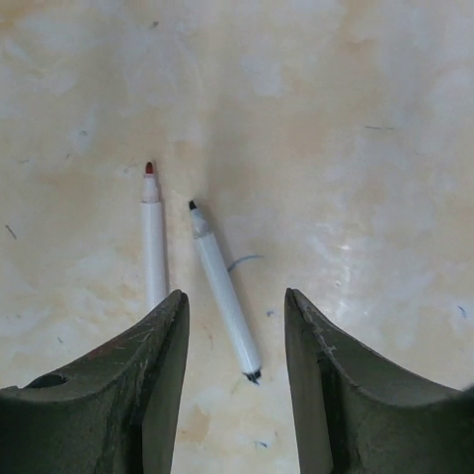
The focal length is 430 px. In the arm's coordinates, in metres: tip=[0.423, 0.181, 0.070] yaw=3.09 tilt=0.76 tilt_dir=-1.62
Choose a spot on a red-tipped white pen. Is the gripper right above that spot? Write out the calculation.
Red-tipped white pen: pixel (152, 243)
Going straight down, the gripper lands at: (238, 273)
Error right in the picture ~ -0.038 m
Error up in the picture ~ 0.014 m
Picture right, in the arm's axes = (cos(yaw), sin(yaw)) = (cos(3.09), sin(3.09)) = (-0.999, 0.052)
Picture up, in the arm's axes = (-sin(yaw), cos(yaw)) = (-0.052, -0.999)
Move = error right * picture right + error up * picture up = -0.038 * (-0.999, 0.052) + 0.014 * (-0.052, -0.999) = (0.037, -0.016) m
New position = tip + move = (0.423, 0.181) + (0.037, -0.016) = (0.460, 0.165) m
Length of the move = sqrt(0.037**2 + (-0.016)**2) = 0.040 m
Lined up (within 0.02 m)? 0.040 >= 0.02, so no
